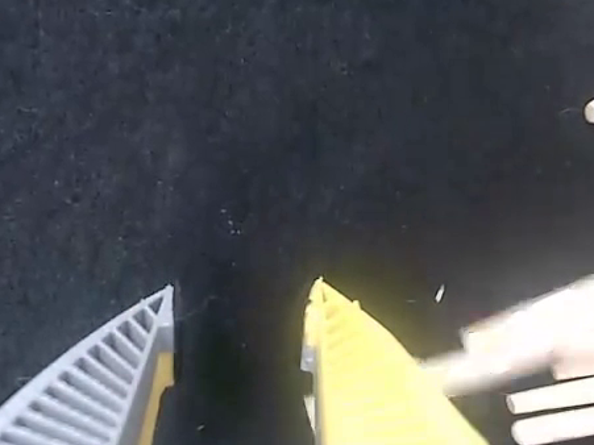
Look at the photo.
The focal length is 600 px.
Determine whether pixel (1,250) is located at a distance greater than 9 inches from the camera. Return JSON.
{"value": false}

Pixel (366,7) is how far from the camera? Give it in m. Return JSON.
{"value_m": 0.143}

